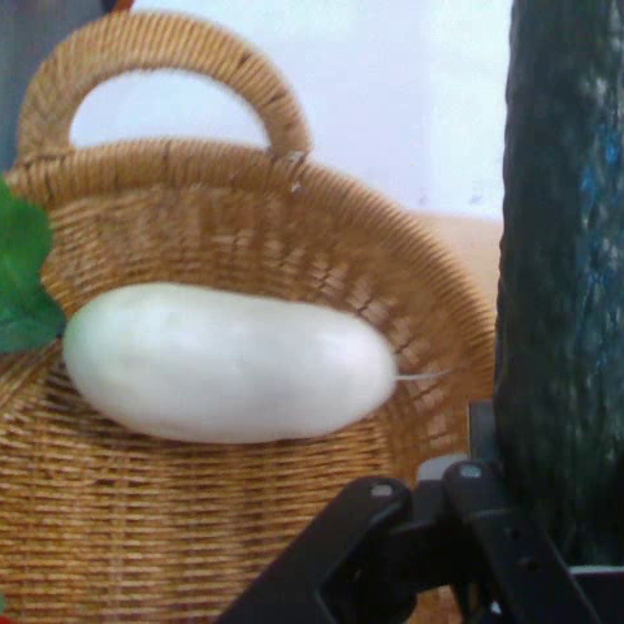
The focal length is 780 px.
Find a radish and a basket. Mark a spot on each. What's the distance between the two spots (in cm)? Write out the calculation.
Radish: pixel (182, 363), depth ≈ 29.3 cm
Basket: pixel (121, 525), depth ≈ 31.7 cm
Gap in the image plane ≈ 7.4 cm
Depth gap = 31.7 - 29.3 = 2.4 cm
Total distance = sqrt(gap in the image plane^2 + depth gap^2) = sqrt(7.4^2 + 2.4^2) = 7.8 cm
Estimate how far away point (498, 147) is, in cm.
43.4
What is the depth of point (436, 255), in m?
0.316
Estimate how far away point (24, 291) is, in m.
0.305
